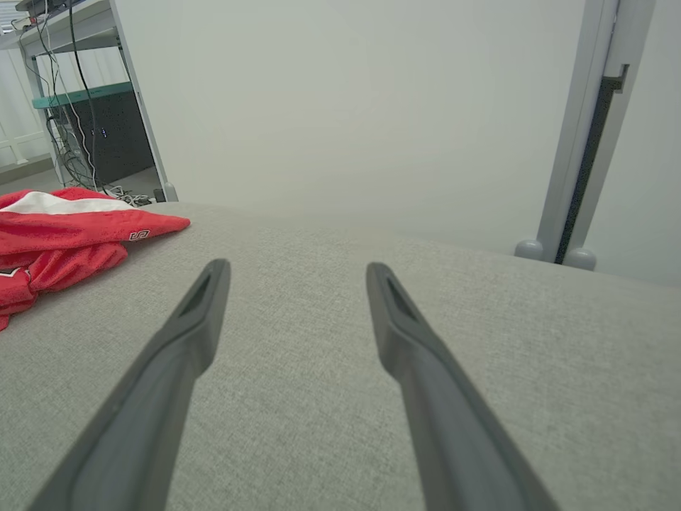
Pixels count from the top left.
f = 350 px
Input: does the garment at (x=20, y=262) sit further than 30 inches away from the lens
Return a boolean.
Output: false
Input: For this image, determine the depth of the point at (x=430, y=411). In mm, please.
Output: roughly 67 millimeters
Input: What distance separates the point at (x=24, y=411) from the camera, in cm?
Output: roughly 20.2 centimeters
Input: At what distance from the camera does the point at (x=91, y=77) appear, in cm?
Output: roughly 174.3 centimeters
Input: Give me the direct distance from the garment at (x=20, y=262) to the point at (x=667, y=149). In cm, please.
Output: roughly 74.7 centimeters
